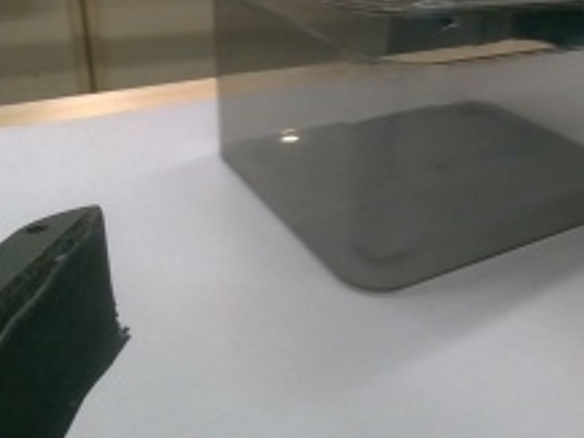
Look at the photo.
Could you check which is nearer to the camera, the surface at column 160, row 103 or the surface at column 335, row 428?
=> surface at column 335, row 428
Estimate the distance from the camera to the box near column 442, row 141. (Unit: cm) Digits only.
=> 20.4
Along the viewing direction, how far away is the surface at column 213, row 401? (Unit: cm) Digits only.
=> 18.7
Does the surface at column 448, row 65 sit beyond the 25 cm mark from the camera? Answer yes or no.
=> no
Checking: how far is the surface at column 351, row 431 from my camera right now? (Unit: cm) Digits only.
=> 17.9
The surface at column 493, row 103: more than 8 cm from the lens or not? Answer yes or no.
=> yes
